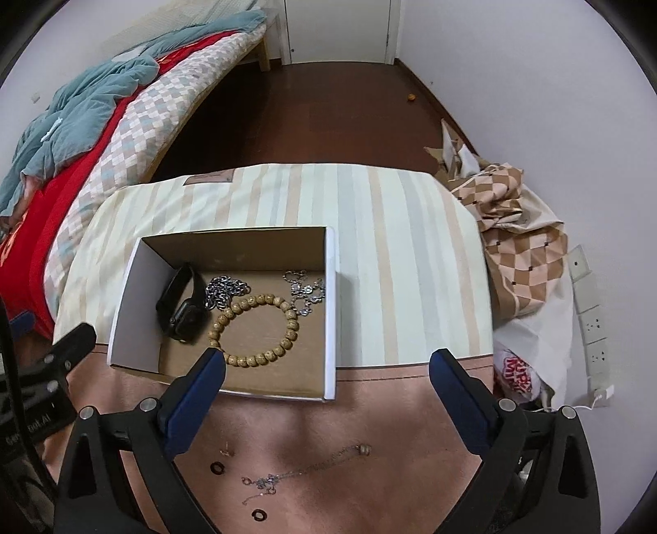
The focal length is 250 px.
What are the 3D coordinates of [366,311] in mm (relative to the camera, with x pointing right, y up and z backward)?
(36, -30, -228)

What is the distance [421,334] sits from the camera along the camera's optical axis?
217mm

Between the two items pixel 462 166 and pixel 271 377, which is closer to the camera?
pixel 271 377

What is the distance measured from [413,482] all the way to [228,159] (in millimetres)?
1195

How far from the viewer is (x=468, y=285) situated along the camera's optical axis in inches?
9.18

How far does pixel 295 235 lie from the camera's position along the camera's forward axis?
19.2 centimetres

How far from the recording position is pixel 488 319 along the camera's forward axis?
22.0 centimetres

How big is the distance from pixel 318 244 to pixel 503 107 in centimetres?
100.3

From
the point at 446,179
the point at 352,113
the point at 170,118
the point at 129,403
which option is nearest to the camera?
the point at 129,403

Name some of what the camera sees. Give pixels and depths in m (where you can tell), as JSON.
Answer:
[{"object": "printed bag", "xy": [518, 378], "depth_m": 0.429}, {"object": "wooden bead bracelet", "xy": [257, 360]}, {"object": "open cardboard box", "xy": [123, 312], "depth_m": 0.161}, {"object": "thin silver bracelet", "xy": [306, 292]}, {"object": "black smart band", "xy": [181, 304]}, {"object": "earring", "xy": [226, 451], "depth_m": 0.175}]

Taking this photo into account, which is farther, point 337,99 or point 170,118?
point 337,99

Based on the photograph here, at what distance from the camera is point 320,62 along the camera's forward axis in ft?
5.01

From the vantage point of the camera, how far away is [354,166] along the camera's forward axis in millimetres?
303

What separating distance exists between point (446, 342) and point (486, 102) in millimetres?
1082

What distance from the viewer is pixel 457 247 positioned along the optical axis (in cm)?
24.7

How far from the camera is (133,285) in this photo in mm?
175

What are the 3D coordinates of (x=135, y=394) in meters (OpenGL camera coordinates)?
(-0.204, -0.123, -0.191)

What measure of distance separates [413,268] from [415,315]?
1.90 inches
